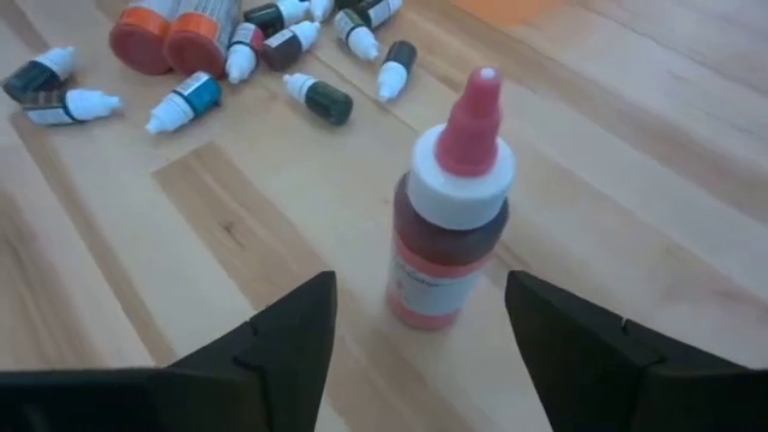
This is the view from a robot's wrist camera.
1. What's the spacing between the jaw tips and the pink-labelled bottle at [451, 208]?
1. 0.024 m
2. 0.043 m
1
